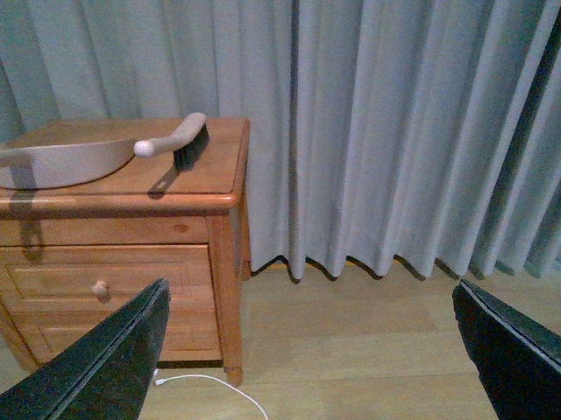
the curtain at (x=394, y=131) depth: 87.2 cm
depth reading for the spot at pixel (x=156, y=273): 58.9 cm
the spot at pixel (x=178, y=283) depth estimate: 60.3 cm
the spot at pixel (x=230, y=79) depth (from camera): 79.8 cm
